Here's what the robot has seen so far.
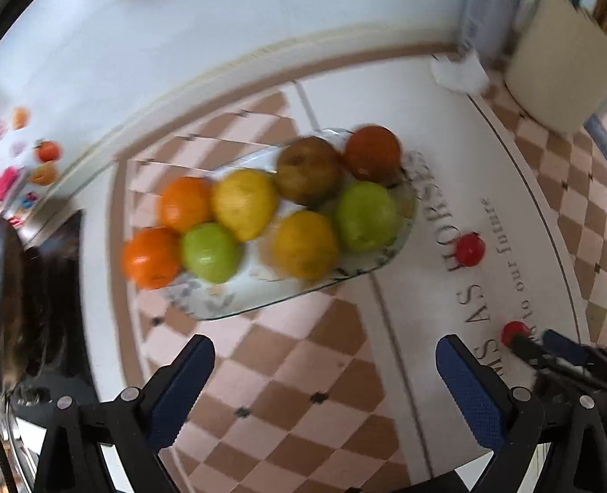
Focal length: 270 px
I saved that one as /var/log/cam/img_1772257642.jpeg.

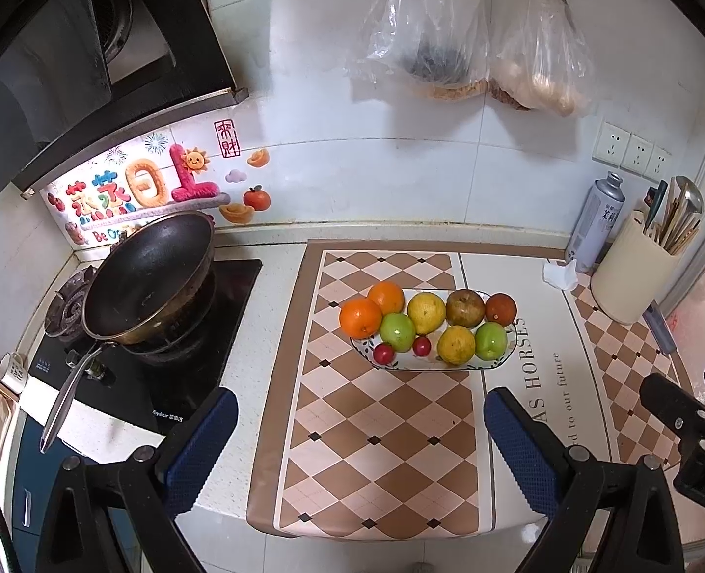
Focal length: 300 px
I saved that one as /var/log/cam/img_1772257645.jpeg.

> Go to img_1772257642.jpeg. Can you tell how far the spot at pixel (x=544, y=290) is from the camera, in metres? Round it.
~0.21m
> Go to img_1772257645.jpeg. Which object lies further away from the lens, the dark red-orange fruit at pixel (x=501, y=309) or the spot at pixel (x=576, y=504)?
The dark red-orange fruit at pixel (x=501, y=309)
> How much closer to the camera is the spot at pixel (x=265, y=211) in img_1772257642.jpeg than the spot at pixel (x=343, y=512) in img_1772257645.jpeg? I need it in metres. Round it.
0.07m
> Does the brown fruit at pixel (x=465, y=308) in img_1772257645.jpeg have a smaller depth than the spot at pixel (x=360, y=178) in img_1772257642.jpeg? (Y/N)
N
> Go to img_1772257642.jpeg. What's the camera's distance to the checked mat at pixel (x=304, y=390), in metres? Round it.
~0.23m
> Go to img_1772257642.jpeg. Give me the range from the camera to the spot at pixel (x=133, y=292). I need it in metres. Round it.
~0.30m
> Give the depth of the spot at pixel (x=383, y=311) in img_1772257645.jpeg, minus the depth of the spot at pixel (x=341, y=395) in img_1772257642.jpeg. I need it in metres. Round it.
0.24m
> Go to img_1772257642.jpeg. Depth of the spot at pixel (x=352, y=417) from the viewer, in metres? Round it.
~0.22m
